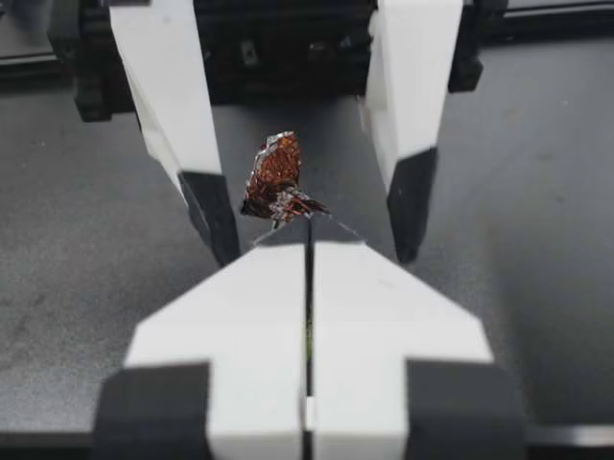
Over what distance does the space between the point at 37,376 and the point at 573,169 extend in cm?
40.4

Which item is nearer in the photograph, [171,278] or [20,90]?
[171,278]

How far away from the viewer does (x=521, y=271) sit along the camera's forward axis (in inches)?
16.06

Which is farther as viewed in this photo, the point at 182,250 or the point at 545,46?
the point at 545,46

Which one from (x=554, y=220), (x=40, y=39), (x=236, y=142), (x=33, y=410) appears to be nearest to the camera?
(x=33, y=410)

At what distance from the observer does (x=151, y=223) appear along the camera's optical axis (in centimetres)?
45.4

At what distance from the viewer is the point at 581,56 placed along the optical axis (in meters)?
0.55

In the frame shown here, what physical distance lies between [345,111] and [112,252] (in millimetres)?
224

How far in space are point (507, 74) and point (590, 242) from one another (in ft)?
0.62

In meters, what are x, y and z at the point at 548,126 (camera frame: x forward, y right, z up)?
(0.493, 0.197, 0.091)

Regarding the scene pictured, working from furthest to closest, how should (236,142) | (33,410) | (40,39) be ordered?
(40,39) > (236,142) > (33,410)

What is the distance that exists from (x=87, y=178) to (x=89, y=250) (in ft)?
0.24

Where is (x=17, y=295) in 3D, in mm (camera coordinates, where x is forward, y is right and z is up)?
(421, -198, -39)

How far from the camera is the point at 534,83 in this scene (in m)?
0.53

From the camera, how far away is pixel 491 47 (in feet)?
1.84

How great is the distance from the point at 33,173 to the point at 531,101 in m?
0.42

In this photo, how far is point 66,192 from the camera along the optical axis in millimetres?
480

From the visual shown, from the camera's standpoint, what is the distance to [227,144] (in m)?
0.50

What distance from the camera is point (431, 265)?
41.5 cm

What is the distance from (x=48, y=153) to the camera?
1.669ft

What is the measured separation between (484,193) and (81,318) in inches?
11.74

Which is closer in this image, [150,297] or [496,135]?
[150,297]

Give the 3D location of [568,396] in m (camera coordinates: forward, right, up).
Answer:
(0.353, 0.153, -0.091)
